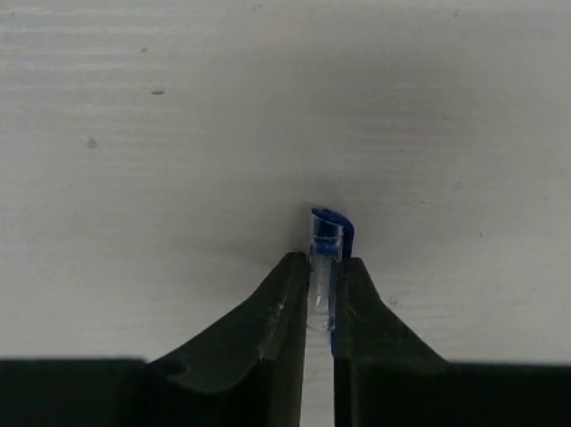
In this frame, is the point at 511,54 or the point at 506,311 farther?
the point at 506,311

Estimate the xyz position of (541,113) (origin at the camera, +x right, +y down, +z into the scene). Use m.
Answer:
(0.069, -0.027, 0.138)

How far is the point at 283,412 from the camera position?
0.10 metres

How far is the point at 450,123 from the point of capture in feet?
0.45

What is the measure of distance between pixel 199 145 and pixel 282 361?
61mm

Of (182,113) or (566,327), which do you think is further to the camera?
(566,327)

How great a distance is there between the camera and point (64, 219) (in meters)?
0.14

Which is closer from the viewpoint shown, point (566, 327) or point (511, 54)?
point (511, 54)

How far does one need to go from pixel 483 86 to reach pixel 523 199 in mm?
37

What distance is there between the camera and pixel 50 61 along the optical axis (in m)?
0.12

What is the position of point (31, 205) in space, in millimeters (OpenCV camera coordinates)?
(-60, -2, 135)

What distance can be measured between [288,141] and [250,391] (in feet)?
0.26

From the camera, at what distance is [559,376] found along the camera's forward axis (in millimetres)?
32

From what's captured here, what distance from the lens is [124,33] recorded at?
0.393 feet

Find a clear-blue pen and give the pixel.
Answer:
[328, 233]

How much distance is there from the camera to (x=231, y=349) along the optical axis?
84 mm

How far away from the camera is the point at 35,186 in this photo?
13.3cm

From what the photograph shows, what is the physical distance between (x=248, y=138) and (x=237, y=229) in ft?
0.08
